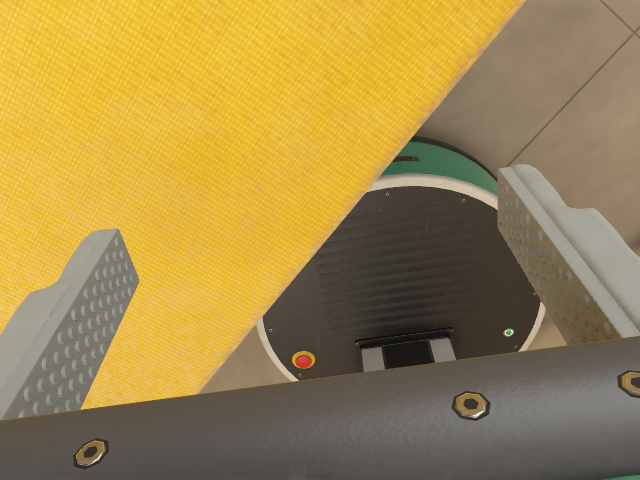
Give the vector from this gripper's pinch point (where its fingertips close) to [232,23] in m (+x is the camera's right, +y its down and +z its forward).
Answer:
(-0.048, -0.122, 0.155)

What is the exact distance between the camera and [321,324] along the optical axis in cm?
108.9

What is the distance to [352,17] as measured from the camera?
31.9cm

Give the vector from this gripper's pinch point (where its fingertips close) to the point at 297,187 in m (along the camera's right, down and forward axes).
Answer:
(-0.012, -0.032, 0.210)

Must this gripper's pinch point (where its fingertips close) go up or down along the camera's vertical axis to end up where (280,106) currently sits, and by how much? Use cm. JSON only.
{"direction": "up", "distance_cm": 8.0}

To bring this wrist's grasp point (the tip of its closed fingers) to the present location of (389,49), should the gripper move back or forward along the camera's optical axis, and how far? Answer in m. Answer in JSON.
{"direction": "forward", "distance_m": 0.164}

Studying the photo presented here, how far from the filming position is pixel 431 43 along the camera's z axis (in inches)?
12.90

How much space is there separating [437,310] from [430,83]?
0.788 m

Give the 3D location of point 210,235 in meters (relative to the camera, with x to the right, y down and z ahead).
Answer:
(-0.078, -0.003, 0.393)

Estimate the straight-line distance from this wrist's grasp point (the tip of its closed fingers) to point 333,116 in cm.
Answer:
20.0

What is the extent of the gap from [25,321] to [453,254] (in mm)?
936

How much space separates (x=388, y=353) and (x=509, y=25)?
0.677 metres

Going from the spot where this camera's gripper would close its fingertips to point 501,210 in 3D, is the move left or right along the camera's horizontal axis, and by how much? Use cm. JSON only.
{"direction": "right", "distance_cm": 5.5}

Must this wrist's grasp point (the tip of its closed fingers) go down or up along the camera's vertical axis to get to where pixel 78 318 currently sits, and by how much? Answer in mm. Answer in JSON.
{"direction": "down", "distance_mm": 23}

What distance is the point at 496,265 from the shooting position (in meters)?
1.023

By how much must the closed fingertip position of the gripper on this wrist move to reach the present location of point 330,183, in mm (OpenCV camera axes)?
(10, -34, 209)

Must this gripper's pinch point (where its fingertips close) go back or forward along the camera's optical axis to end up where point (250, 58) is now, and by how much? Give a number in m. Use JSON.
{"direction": "forward", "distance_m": 0.166}

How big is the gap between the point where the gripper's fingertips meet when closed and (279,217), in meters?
0.223

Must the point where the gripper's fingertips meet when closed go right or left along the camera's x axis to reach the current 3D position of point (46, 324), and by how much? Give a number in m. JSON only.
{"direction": "left", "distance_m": 0.059}

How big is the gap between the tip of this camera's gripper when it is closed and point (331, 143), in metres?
0.203
